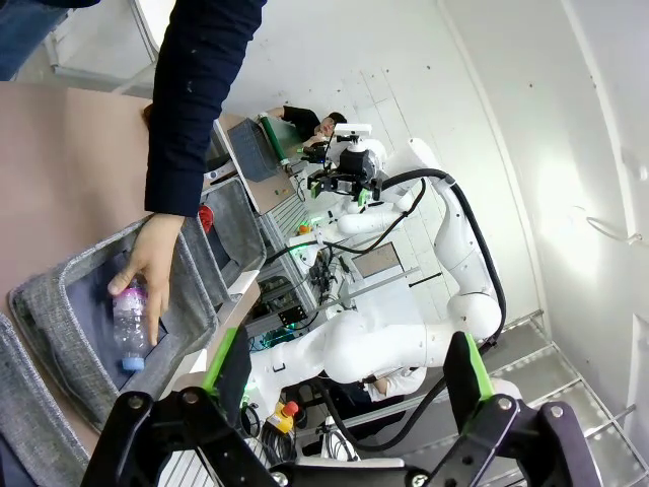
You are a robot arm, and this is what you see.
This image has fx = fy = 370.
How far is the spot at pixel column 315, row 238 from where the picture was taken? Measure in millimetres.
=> Around 1939 mm.
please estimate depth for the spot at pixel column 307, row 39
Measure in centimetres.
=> Around 298.2 cm.
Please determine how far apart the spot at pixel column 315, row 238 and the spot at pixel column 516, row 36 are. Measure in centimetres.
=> Around 193.4 cm.
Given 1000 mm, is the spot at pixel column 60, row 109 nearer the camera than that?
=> Yes.
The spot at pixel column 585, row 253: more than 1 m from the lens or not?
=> Yes.
